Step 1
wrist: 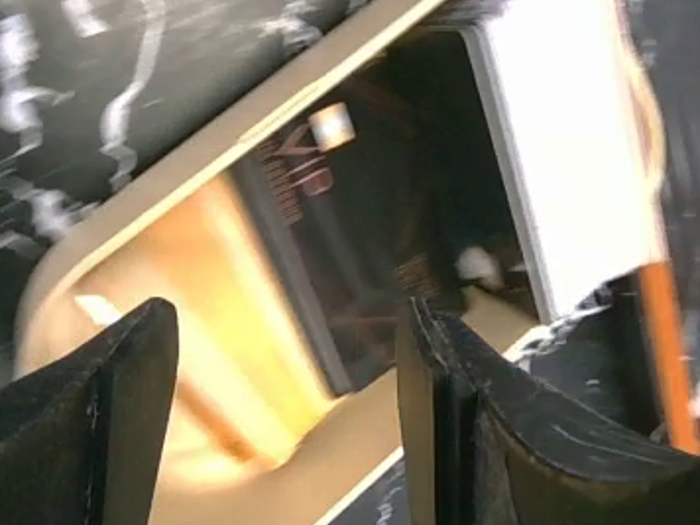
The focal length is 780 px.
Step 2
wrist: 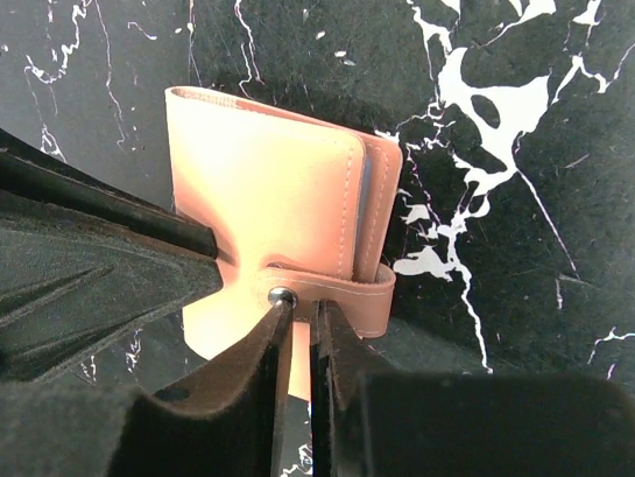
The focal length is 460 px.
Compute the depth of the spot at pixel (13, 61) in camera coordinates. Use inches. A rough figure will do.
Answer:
~8 inches.
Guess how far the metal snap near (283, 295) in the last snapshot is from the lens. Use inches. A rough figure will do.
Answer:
~6 inches.
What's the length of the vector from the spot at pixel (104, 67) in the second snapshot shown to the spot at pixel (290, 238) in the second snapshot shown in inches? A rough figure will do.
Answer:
~4 inches.
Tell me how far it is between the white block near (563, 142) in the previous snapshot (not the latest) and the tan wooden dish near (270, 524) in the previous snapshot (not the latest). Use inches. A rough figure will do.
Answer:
~5 inches.
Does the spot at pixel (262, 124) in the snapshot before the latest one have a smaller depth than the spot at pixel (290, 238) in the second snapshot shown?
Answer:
No.
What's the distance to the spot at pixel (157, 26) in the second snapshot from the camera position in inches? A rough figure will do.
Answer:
~6 inches.
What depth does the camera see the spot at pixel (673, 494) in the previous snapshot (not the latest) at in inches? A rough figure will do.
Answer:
~2 inches.
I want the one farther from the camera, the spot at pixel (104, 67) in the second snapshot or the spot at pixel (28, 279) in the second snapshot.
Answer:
The spot at pixel (104, 67) in the second snapshot.
